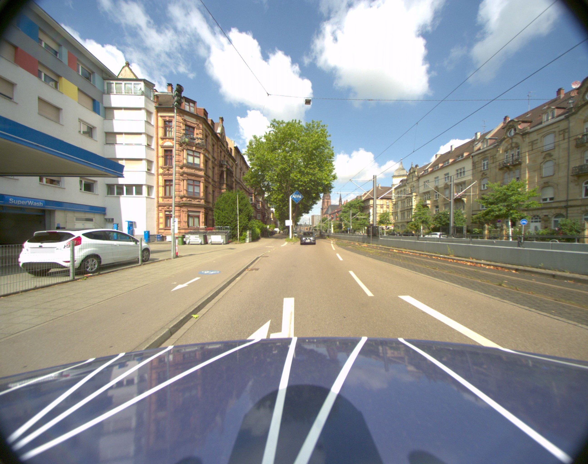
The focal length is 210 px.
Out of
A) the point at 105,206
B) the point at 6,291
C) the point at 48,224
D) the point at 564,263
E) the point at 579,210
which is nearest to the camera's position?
the point at 6,291

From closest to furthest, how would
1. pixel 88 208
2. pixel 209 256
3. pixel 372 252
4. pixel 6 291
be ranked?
pixel 6 291 → pixel 209 256 → pixel 372 252 → pixel 88 208

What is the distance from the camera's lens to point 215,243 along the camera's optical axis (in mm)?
21557

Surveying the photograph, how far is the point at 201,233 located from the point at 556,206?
146 feet

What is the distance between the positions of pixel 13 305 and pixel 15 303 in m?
0.19

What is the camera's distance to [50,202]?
17312 millimetres

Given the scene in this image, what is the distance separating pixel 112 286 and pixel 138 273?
179 cm

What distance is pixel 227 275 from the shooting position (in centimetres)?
758

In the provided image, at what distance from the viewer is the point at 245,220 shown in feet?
78.7

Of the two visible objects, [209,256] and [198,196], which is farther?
[198,196]

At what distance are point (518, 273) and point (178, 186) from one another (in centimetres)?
2820

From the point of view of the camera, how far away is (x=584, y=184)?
2486cm

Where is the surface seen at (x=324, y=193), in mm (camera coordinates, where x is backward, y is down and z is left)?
(-34978, -6904, -4889)

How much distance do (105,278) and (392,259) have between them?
1208cm

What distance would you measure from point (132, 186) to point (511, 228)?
1887 inches

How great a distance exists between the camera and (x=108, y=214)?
22.6 meters

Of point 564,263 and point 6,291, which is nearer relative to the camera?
point 6,291

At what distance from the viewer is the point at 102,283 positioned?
5954 mm

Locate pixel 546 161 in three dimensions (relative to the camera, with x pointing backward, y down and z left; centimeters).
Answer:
(-2864, -1003, -3484)

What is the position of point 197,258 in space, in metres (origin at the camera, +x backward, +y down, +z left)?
(-11.53, 1.33, 5.44)

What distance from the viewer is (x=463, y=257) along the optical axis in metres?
10.0

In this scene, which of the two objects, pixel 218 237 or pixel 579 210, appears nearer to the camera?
pixel 218 237

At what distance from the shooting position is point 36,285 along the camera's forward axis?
568 centimetres
